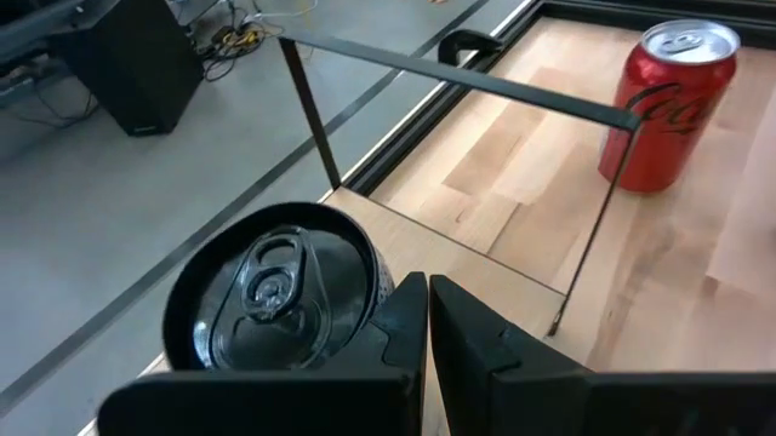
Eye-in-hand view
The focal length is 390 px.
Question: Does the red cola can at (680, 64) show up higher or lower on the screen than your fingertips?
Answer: higher

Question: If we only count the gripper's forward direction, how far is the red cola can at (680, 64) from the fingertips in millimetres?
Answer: 174

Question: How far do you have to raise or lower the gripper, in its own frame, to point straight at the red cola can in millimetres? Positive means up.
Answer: +65

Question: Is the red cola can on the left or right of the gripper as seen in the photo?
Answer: right

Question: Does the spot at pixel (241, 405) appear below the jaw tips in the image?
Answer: yes

